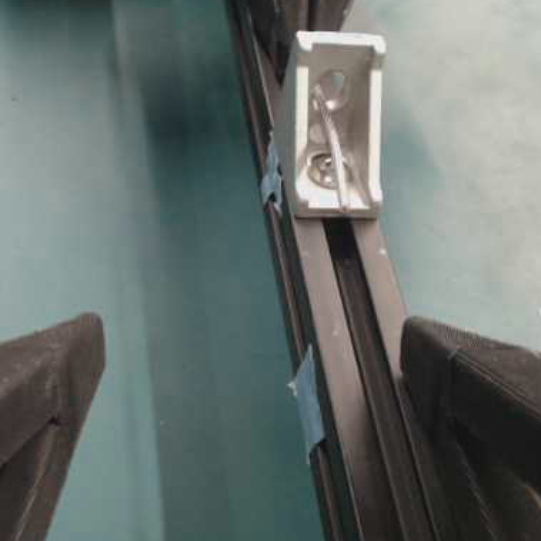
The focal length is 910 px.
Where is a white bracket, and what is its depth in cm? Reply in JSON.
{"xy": [329, 114], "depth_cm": 19.8}
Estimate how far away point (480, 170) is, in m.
0.268
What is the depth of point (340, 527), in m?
0.156
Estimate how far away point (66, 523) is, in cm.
17.8
